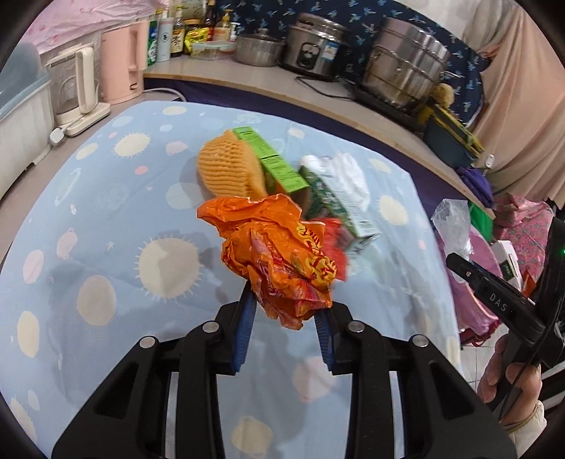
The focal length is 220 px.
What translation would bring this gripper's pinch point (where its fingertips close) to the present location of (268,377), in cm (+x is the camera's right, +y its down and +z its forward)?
(-1.2, 9.0, 2.3)

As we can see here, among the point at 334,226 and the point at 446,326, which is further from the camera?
the point at 446,326

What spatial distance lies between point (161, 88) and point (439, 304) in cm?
83.0

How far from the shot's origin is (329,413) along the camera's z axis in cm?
14.1

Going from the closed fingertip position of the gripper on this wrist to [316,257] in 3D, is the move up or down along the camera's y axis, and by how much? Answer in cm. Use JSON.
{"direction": "up", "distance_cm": 2.1}

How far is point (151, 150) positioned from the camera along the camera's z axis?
0.889 feet

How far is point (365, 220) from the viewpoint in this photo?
22.2cm

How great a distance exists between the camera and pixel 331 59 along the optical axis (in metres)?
0.603

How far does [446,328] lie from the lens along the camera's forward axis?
0.229 metres

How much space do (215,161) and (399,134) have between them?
0.571 m

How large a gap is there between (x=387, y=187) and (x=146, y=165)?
1.327ft

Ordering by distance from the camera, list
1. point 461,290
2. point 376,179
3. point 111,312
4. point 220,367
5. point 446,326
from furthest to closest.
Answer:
point 376,179 > point 461,290 > point 446,326 > point 111,312 > point 220,367

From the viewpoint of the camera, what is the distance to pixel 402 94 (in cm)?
54.6

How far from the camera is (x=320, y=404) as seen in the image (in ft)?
0.478

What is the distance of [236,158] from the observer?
0.200 meters

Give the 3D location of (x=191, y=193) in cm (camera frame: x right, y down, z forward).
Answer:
(-11.1, -4.3, 24.4)

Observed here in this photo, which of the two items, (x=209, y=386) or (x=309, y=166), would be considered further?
(x=309, y=166)

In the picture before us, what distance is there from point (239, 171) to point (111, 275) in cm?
16.5

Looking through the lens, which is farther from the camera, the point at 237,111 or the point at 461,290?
the point at 237,111

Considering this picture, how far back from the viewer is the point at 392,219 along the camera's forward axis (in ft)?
1.053

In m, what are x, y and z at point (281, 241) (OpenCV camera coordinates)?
(-0.001, 0.006, 0.104)

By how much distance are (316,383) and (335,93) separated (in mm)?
751

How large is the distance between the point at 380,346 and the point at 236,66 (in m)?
0.819

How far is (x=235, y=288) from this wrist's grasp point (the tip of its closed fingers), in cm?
7.9

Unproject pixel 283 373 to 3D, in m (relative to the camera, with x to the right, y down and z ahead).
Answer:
(0.000, 0.124, 0.158)

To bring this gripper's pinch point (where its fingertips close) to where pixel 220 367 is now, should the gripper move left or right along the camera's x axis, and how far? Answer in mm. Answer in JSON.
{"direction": "left", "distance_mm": 22}

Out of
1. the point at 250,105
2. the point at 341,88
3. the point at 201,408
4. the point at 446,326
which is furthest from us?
the point at 341,88
